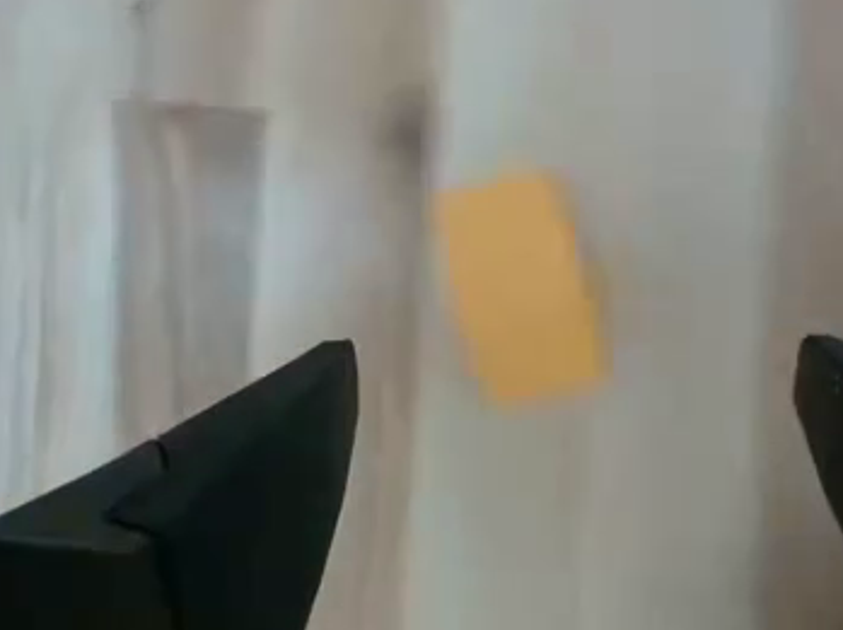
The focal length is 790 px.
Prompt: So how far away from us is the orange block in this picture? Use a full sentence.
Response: Seen from the camera, the orange block lies at a depth of 0.20 m.

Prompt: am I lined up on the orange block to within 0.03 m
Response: yes

